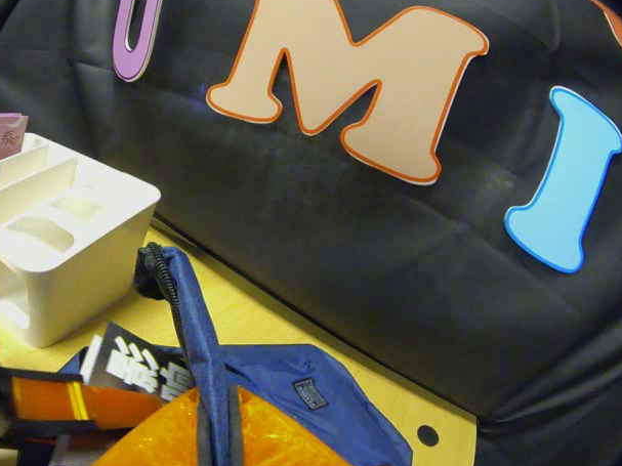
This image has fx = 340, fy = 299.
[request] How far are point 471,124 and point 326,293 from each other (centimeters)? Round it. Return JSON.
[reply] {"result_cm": 39}
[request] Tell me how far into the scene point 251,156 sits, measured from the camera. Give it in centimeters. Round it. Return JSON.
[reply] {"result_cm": 52}
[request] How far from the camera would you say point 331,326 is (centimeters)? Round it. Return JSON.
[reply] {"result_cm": 59}
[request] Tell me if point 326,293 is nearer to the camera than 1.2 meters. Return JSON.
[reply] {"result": true}
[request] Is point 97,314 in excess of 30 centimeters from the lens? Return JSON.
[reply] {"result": true}
